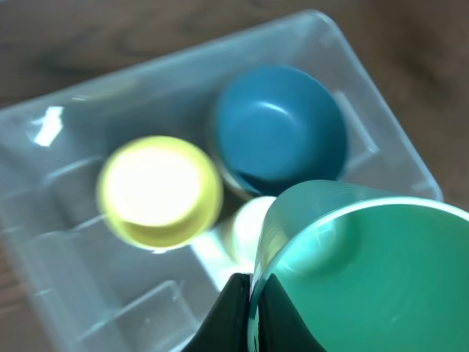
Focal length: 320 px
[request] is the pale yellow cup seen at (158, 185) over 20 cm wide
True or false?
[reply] False.
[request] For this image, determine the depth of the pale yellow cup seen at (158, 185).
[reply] 371 mm.
